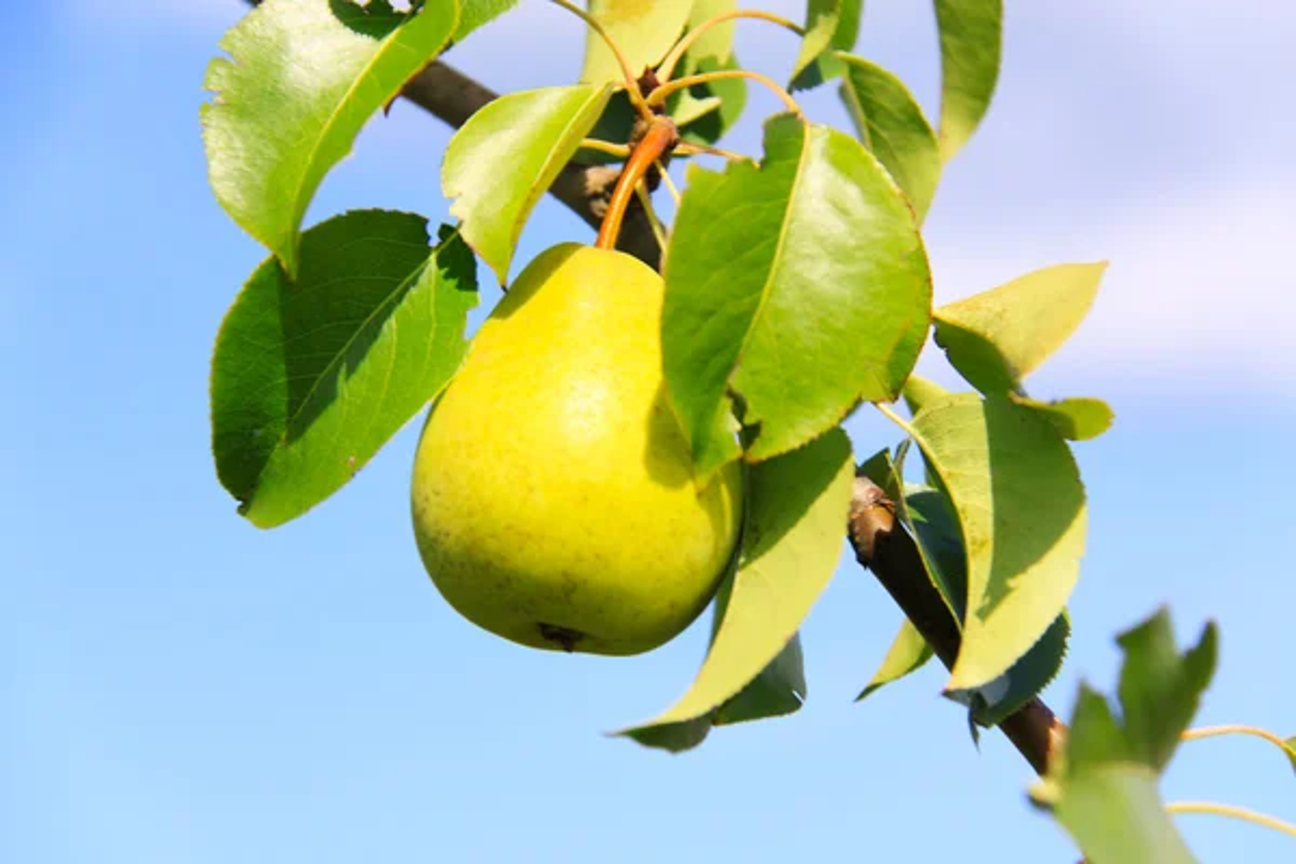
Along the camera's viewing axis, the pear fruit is 19.4 inches out.
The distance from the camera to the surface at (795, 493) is 20.2 inches.
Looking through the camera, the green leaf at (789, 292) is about 19.5 inches away.
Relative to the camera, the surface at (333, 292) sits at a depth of 21.1 inches.
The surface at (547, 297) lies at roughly 20.9 inches from the camera.
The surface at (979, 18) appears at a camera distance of 22.3 inches.
